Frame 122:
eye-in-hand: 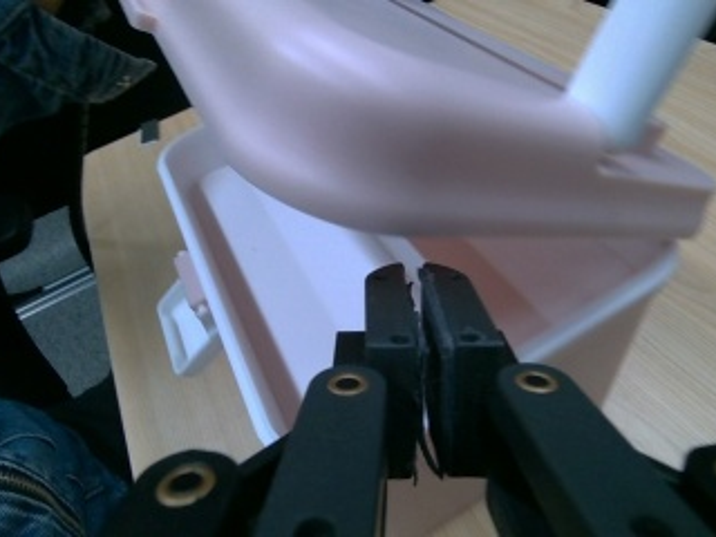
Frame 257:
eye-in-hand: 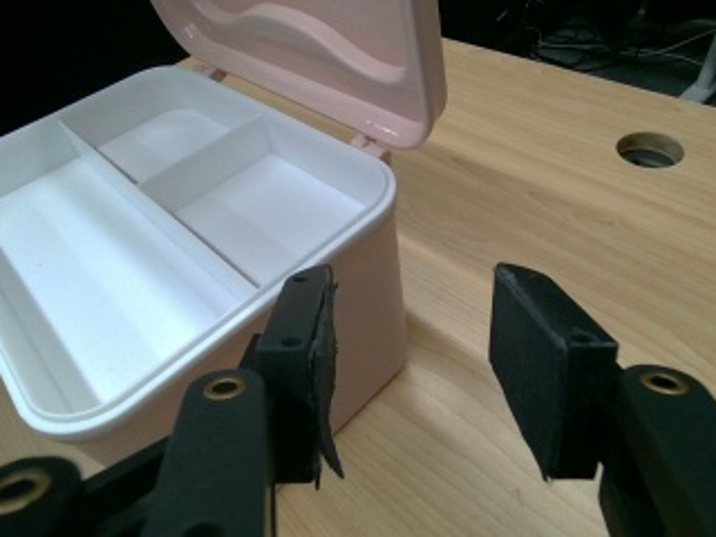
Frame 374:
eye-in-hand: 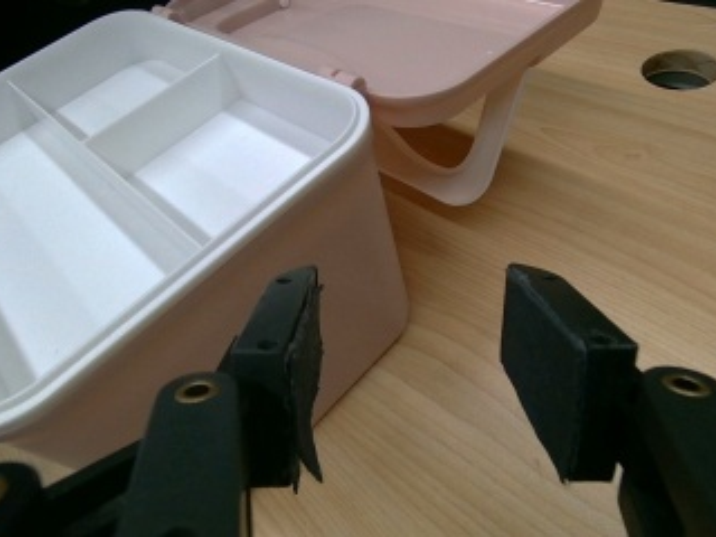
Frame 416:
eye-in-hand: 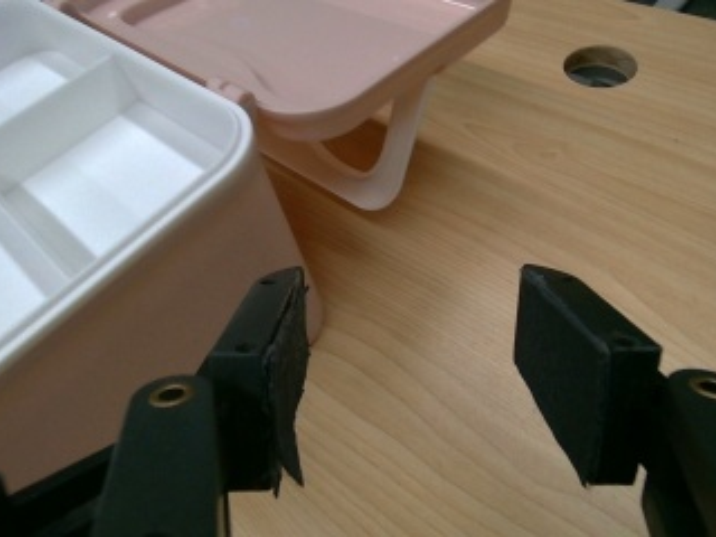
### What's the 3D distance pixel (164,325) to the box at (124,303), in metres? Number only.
0.022

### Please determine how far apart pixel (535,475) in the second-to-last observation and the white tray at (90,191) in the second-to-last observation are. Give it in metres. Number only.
0.231

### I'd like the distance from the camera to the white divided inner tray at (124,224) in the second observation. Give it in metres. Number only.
0.249

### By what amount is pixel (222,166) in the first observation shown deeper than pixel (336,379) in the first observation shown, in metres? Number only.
0.217

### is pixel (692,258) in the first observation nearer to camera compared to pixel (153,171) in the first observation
yes

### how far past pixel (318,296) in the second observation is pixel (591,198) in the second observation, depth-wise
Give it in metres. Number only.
0.272

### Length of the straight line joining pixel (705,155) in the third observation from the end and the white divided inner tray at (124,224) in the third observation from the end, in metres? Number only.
0.417

